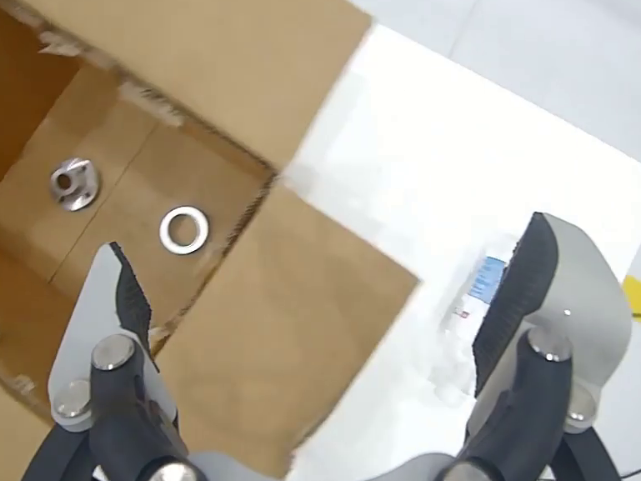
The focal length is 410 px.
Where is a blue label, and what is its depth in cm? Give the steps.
Pixel: (482, 276)
Endpoints: (479, 299), (495, 257)
Apparent span = sqrt((495 - 479)^2 + (299 - 257)^2) = 45 px
Physical span ≈ 4.7 cm
Depth = focal length * physical span / apparent span = 410 * 4.7 / 45 = 42.8 cm
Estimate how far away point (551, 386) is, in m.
0.07
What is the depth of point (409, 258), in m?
0.43
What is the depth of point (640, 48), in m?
1.07
